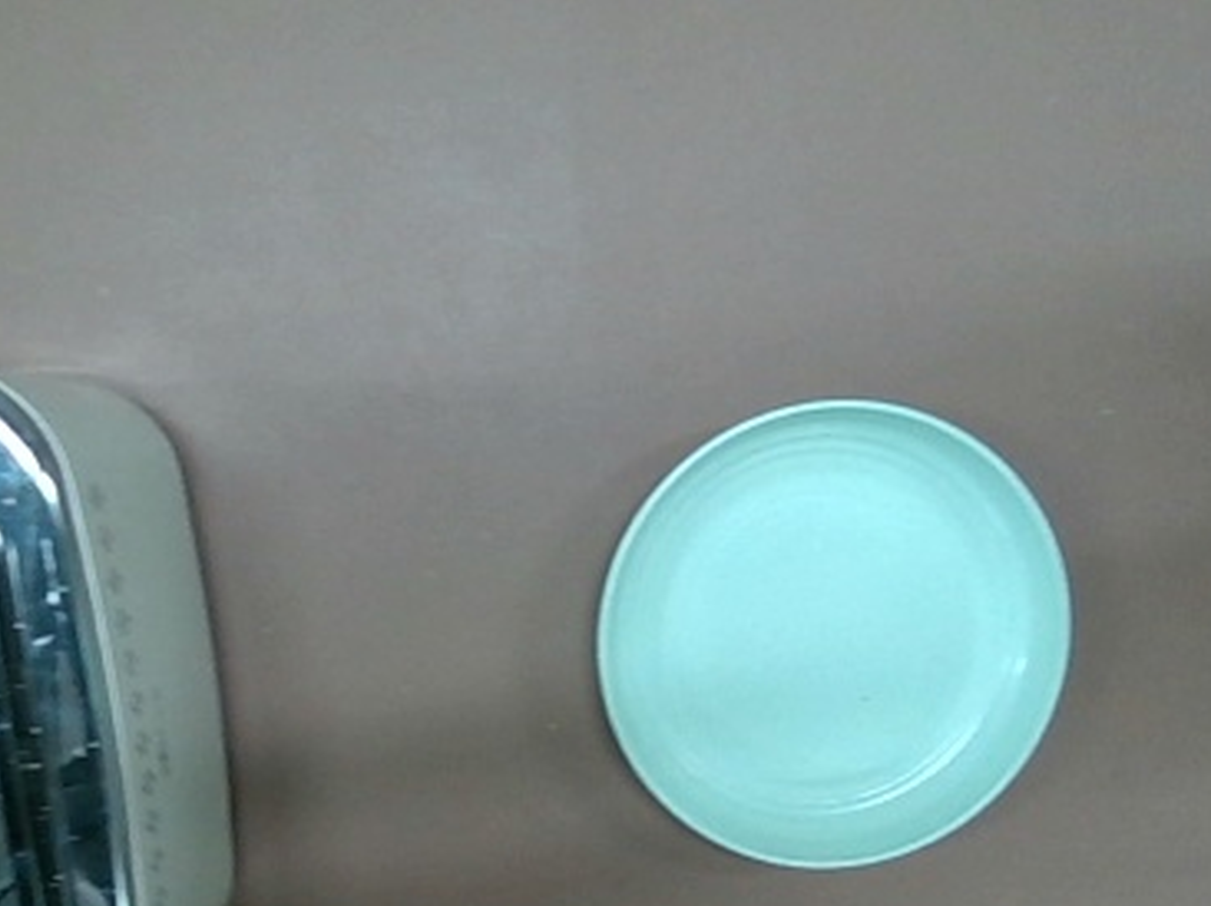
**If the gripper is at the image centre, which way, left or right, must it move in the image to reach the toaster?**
left

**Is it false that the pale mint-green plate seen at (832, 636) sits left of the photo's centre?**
yes

